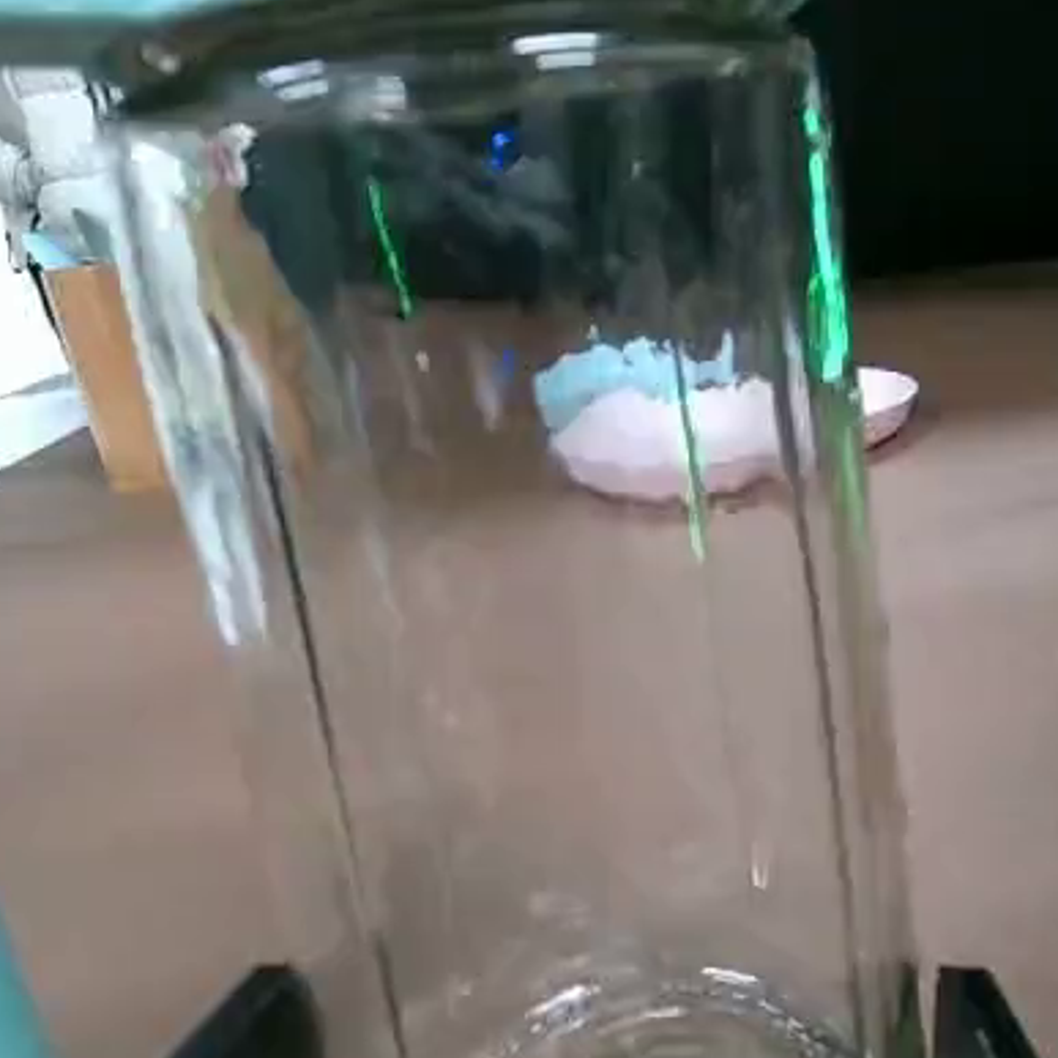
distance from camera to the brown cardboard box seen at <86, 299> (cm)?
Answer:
around 58.9 cm
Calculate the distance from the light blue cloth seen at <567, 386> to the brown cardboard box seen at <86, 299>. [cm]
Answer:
around 59.0 cm
